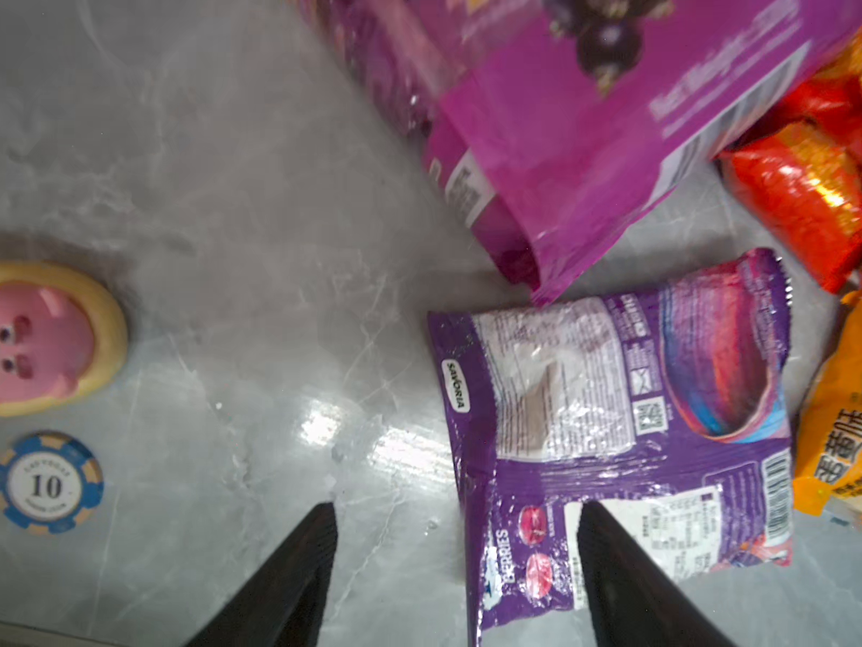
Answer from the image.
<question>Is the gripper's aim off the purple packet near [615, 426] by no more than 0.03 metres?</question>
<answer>No.</answer>
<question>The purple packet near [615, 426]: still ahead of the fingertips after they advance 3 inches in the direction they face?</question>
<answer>No.</answer>
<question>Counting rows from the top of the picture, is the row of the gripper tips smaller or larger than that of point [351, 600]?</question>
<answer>Smaller.</answer>
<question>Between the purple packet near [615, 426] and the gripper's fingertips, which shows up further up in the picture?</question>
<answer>The purple packet near [615, 426].</answer>
